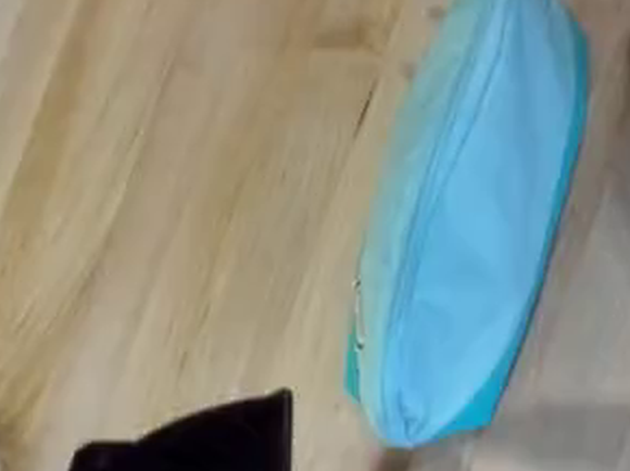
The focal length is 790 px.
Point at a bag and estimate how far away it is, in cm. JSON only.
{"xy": [489, 122], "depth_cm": 33.0}
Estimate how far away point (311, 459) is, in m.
0.423
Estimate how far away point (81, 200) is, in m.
0.510
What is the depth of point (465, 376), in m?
0.361
